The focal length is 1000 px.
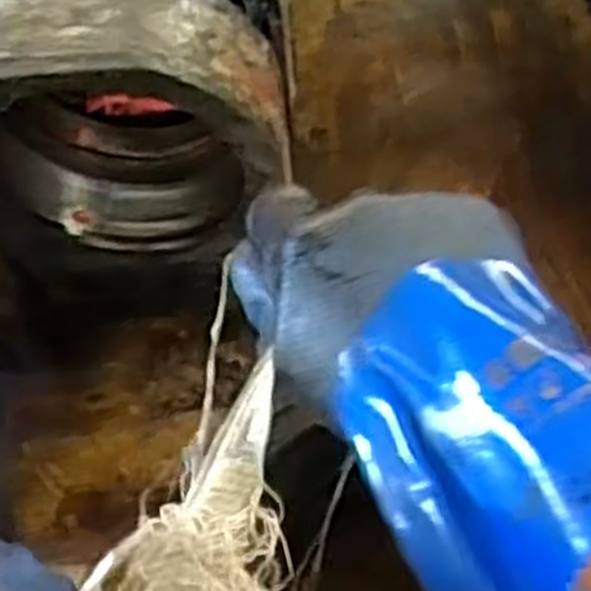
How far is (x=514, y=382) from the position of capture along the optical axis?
29.7 cm

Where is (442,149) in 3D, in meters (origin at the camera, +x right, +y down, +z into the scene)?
(0.140, -0.138, 0.948)

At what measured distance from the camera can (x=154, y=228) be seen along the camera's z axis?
814mm

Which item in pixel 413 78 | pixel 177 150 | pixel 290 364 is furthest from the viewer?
pixel 413 78

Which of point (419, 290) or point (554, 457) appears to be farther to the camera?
point (419, 290)

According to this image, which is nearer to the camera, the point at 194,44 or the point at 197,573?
the point at 197,573

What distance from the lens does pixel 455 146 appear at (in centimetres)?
94.7

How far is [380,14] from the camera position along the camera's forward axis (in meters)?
1.045

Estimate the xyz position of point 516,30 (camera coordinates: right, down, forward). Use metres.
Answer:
(0.223, -0.266, 1.014)

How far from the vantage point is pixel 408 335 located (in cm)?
31.9

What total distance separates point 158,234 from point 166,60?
20.4cm

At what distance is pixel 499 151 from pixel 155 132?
322 mm

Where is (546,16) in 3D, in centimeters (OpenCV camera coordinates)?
(25.9, -28.7, 103.6)

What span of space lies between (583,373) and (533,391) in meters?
0.017

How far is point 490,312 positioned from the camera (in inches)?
12.37

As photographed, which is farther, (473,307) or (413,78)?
(413,78)

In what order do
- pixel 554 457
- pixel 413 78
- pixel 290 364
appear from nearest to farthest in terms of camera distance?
pixel 554 457 < pixel 290 364 < pixel 413 78

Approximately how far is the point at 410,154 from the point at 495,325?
0.663m

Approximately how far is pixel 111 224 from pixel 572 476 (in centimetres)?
59.4

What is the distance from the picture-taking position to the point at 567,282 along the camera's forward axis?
87.5cm

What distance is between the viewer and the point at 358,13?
105.2 cm

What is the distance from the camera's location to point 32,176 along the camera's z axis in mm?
779

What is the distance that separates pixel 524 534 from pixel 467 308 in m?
0.073
